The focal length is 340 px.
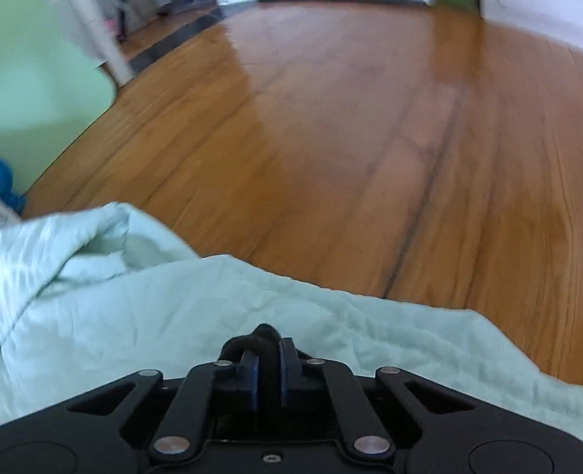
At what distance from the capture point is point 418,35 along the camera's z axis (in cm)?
71.6

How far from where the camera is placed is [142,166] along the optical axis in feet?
1.669

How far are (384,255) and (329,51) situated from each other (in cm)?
57.4

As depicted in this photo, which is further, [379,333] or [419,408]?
[379,333]

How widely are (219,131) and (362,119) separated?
0.224 m

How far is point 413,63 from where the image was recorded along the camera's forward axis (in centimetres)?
59.5

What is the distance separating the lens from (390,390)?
0.249 feet

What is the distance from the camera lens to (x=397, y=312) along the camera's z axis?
24.9 cm

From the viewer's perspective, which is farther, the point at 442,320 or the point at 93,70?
the point at 93,70

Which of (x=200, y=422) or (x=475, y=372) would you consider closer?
(x=200, y=422)

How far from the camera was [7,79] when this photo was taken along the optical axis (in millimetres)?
516

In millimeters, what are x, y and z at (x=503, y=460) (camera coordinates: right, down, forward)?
(40, 39, 43)

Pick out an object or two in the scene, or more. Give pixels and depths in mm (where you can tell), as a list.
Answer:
- quilt [94, 310]
- wooden floor [390, 137]: 437 mm
- black garment [263, 335]
- green panel [26, 82]: 563 mm

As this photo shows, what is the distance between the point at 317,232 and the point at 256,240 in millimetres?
65

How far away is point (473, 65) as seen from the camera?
1.886ft

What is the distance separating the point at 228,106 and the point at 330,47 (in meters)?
0.321

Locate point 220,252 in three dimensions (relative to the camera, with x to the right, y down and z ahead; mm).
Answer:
(-75, 15, 356)

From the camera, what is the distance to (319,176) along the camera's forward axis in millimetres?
408
